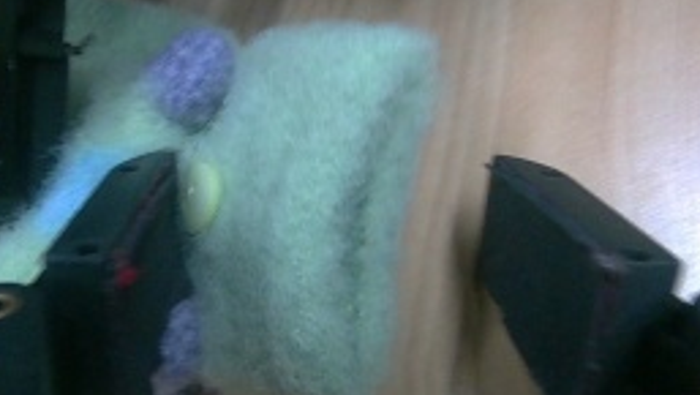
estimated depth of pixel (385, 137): 0.09 m.
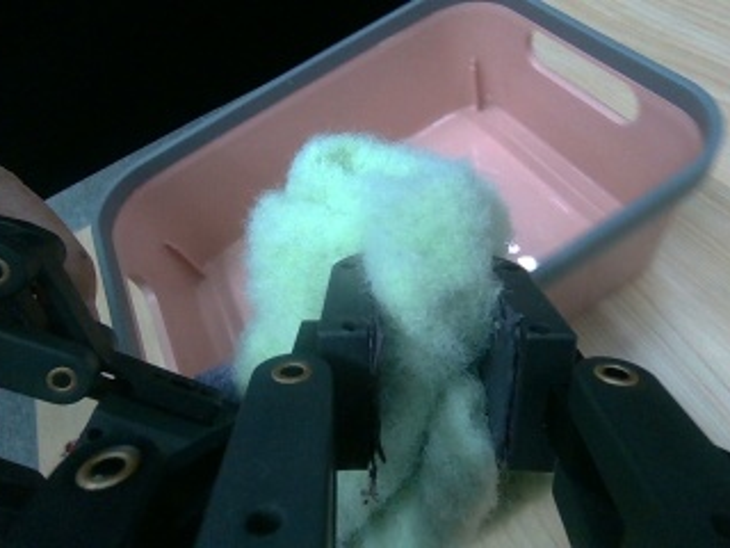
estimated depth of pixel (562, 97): 0.28 m.
